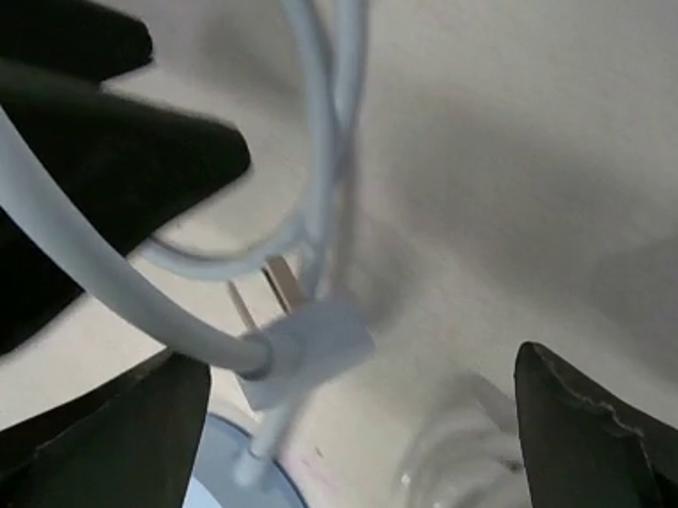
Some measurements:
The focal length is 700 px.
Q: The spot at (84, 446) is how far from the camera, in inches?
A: About 3.6 inches.
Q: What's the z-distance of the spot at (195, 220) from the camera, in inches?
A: 9.9 inches, roughly.
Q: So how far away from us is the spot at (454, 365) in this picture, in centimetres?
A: It's roughly 19.5 centimetres from the lens.
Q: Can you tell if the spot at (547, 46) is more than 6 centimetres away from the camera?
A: Yep.
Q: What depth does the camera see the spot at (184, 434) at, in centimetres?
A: Depth: 13.6 centimetres.
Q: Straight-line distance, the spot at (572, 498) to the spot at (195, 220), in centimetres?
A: They're about 18.0 centimetres apart.
